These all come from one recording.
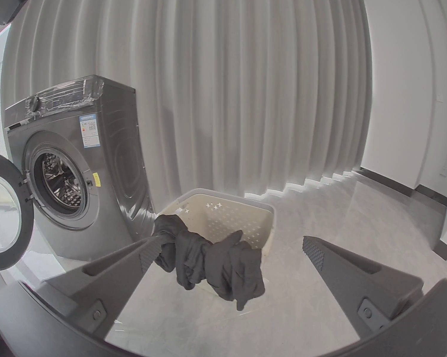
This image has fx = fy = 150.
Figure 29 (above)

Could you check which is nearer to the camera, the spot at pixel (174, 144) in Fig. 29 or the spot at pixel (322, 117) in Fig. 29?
the spot at pixel (174, 144) in Fig. 29
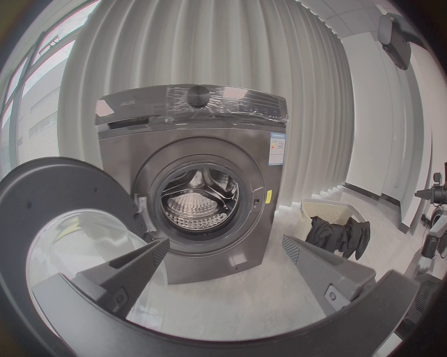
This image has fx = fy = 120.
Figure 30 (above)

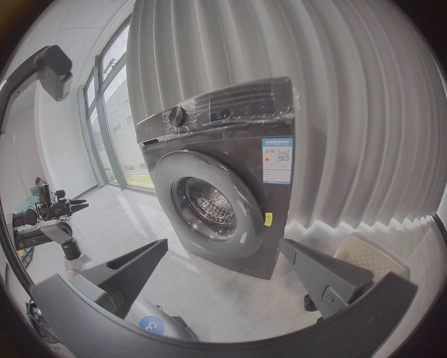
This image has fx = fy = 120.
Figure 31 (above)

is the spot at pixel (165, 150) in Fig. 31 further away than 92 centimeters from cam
no
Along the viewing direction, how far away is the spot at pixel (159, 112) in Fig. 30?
25.3 centimeters
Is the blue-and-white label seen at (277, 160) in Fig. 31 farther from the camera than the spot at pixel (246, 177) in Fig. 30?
no
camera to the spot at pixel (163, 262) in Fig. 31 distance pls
68.7 centimeters
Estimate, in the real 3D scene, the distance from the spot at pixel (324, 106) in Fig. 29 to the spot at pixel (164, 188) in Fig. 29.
142.7 centimeters
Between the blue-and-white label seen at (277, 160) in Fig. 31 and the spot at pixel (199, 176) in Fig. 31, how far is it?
21.7 centimeters
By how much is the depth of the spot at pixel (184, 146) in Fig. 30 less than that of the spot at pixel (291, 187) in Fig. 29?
106.6 centimeters
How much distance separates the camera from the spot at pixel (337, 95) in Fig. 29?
103.6 centimeters
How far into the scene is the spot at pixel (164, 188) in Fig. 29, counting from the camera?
104.5 centimeters
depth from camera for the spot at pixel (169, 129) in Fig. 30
28.0 centimeters
